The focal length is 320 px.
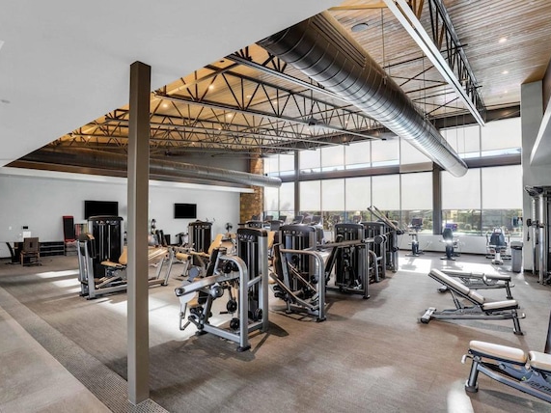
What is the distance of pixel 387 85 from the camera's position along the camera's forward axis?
4.34m

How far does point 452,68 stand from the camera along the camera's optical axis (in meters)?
5.69

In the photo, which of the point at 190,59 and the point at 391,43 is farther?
the point at 391,43

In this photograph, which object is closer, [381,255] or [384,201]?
[381,255]

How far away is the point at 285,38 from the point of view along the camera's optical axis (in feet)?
9.02

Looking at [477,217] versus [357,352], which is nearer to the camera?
[357,352]

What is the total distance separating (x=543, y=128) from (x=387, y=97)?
2832 millimetres

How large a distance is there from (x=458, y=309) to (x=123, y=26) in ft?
16.1

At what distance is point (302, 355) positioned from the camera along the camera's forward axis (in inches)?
130

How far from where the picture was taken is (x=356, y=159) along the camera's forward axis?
1397 cm

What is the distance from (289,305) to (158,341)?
191 centimetres

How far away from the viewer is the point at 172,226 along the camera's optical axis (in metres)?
14.1

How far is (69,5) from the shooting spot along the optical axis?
182 centimetres

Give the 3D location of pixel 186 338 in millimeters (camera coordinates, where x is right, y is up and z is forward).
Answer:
(-1045, -1548, 3764)

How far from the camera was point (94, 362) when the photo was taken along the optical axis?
3.14 m

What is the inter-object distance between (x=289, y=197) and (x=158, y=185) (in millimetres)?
6533

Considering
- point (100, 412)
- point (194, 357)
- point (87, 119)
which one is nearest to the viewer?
point (100, 412)

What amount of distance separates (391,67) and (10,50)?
21.1 ft

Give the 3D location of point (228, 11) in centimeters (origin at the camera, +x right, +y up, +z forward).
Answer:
(-28, 114, 187)

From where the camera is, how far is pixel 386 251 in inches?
332

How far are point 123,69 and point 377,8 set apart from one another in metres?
3.65

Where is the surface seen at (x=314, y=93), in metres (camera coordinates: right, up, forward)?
(1.00, 2.95, 8.42)

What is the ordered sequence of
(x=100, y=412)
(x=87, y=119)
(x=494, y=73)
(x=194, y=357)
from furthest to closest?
1. (x=494, y=73)
2. (x=87, y=119)
3. (x=194, y=357)
4. (x=100, y=412)
